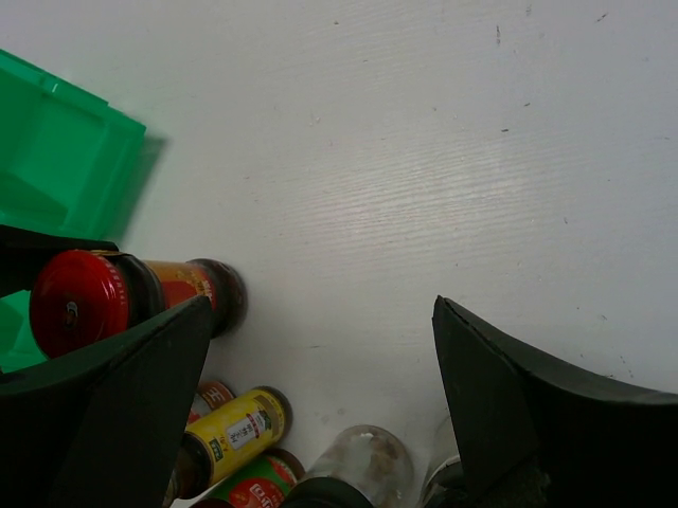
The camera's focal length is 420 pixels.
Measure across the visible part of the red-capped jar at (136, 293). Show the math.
Real size ≈ 14.4 cm
Opposite edges: (30, 308), (240, 280)
Apparent size = √((240 - 30)² + (308 - 280)²) = 212 px
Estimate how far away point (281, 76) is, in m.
0.341
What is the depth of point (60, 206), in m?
0.401
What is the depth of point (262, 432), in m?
0.282
